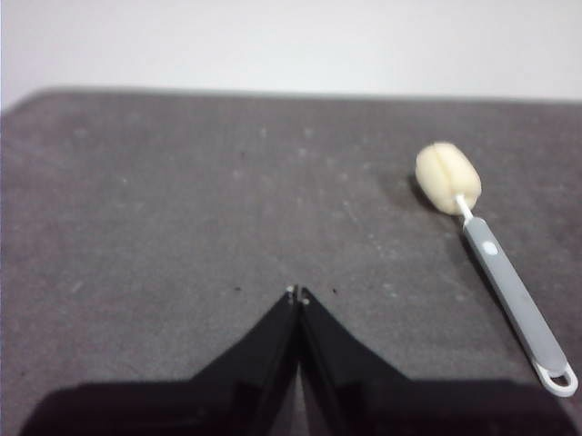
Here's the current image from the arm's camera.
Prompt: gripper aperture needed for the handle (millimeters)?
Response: 20

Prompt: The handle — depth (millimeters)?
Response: 256

